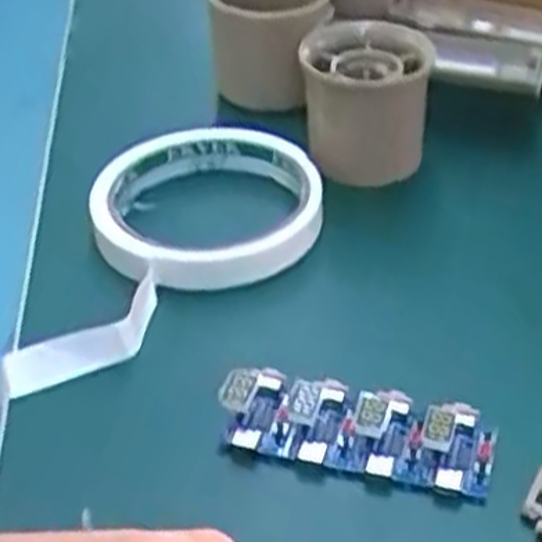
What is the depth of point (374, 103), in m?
0.412
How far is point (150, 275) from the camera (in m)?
0.362
